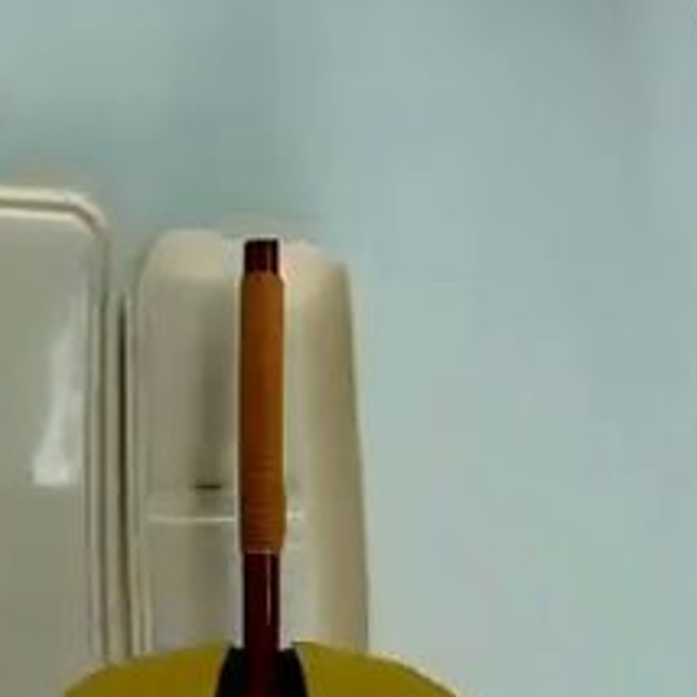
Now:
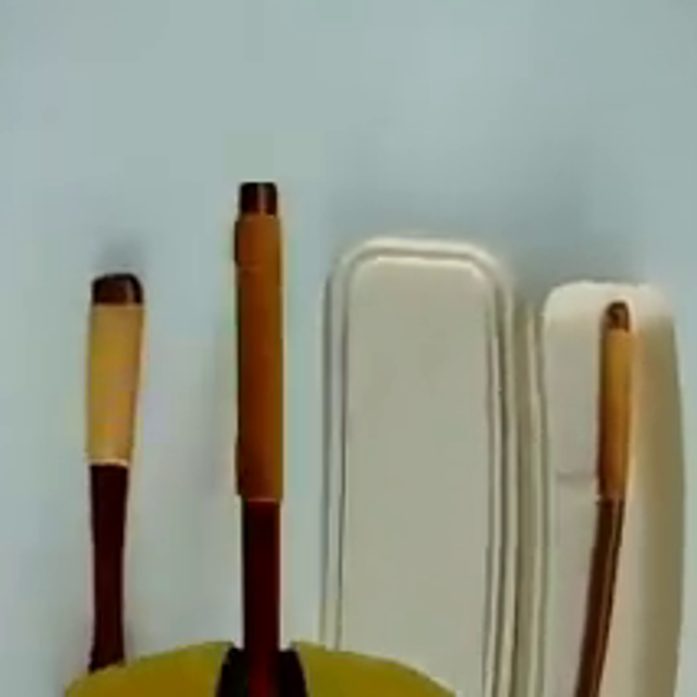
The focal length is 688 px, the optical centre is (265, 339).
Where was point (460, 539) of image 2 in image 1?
[52, 553]
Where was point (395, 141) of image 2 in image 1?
[17, 81]
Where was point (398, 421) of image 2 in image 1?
out of view
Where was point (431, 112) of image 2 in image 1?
[68, 50]
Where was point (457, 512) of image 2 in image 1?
[46, 519]
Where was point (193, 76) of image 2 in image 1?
out of view
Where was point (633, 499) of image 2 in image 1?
[297, 511]
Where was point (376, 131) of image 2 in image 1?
out of view
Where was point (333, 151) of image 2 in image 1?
out of view
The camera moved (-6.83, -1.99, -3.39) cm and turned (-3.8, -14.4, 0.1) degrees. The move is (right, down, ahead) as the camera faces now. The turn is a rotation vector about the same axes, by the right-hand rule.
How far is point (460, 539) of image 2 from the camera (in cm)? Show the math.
In image 1: (52, 553)
Lens distortion: too large to triangulate
Estimated depth: about 19.3 cm
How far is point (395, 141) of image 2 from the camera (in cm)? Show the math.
In image 1: (17, 81)
Lens distortion: too large to triangulate
Estimated depth: about 21.8 cm
